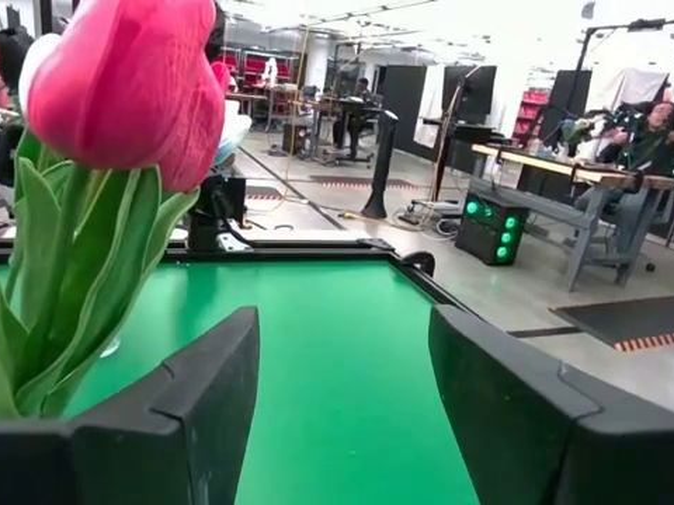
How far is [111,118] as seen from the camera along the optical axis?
0.287 ft

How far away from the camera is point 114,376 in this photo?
46.9 cm

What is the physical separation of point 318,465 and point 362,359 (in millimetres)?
185

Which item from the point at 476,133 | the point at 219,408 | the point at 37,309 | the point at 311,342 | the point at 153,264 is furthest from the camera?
the point at 476,133

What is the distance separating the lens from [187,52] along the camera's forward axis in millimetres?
95

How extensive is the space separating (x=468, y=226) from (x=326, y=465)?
144.56 inches

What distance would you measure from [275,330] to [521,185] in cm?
371.5

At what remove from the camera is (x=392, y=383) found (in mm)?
538

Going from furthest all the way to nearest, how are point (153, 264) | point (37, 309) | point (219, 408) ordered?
point (153, 264) → point (37, 309) → point (219, 408)

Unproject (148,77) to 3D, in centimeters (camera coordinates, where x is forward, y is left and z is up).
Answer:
(8.9, 3.8, 3.5)

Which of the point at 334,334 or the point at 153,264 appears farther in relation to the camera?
the point at 334,334

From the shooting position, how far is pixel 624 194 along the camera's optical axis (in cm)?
358.3

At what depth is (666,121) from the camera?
11.193 ft

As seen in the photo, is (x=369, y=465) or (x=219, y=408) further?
(x=369, y=465)

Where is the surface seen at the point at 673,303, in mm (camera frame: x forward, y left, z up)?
(3421, -2356, -361)

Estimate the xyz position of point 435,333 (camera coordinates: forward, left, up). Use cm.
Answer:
(10.6, -2.2, -1.8)

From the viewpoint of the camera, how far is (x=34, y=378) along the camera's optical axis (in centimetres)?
12.3

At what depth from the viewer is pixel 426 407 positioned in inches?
19.91

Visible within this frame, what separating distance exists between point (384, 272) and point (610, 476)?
80.5cm

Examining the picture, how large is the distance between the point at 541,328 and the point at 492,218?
3.867 feet

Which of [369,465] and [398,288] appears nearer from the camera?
[369,465]

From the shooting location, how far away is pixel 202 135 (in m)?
0.132

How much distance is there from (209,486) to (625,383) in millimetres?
2714
